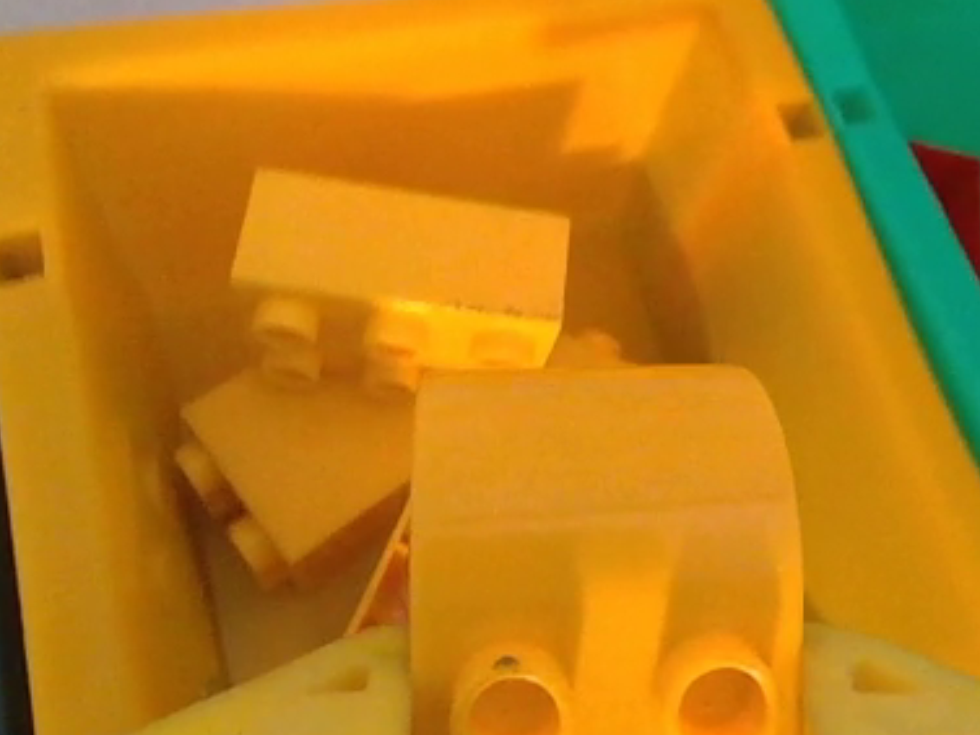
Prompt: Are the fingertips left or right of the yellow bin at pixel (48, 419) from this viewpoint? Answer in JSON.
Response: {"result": "right"}

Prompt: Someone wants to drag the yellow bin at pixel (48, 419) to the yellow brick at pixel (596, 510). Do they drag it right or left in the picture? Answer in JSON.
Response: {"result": "right"}

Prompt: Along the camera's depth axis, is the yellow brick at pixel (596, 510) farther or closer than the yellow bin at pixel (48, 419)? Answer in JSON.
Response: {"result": "closer"}

